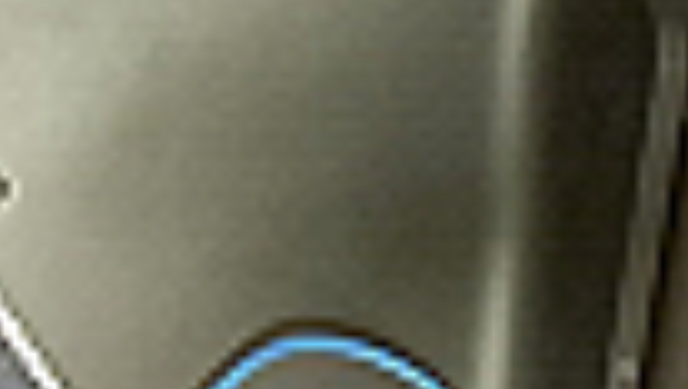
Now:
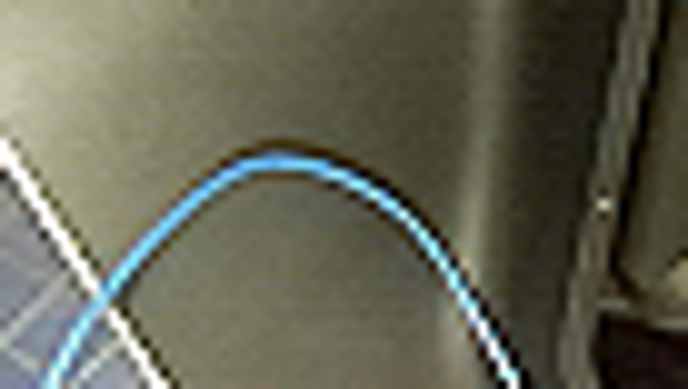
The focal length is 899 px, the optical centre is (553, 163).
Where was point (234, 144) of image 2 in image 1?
[255, 326]
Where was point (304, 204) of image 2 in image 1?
[325, 381]
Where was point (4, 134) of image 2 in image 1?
[24, 333]
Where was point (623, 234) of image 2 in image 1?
out of view
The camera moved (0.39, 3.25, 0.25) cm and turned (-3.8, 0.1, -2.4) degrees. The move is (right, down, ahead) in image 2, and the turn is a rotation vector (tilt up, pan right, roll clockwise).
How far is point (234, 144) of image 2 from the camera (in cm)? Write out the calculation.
Same point in image 1: (255, 326)
Lens distortion: small
Without the rotation = (255, 326) rotated by (3.8, -0.1, 2.4) degrees = (251, 253)
Disparity in y = 253 - 144 = 109 px
Pixels from centre = 253 - 163 = 90 px
Depth = (focal length · move down - pixels from centre · move ahead) / disparity = (899 · 3.25 - 90 · 0.25) / 109 = (2921.75 - 22.5) / 109 = 2899.25 / 109 = 26.6 cm
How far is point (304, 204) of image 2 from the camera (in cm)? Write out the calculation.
Same point in image 1: (325, 381)
Lens distortion: small
Without the rotation = (325, 381) rotated by (3.8, -0.1, 2.4) degrees = (319, 309)
Disparity in y = 309 - 204 = 105 px
Pixels from centre = 309 - 163 = 146 px
Depth = (focal length · move down - pixels from centre · move ahead) / disparity = (899 · 3.25 - 146 · 0.25) / 105 = (2921.75 - 36.5) / 105 = 2885.25 / 105 = 27.5 cm
